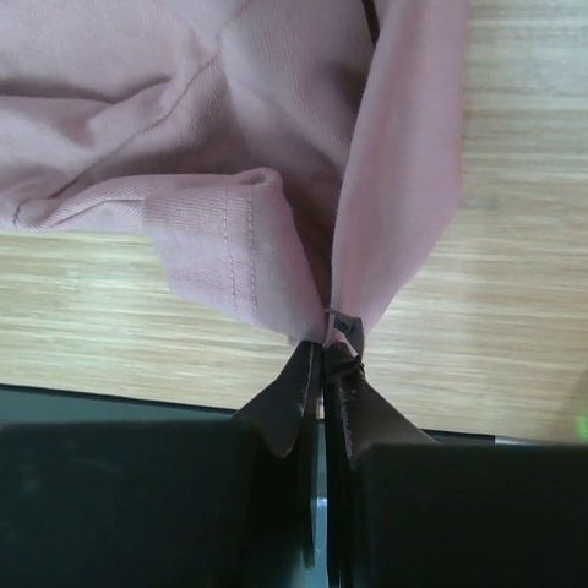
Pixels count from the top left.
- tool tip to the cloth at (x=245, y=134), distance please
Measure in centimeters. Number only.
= 6.9
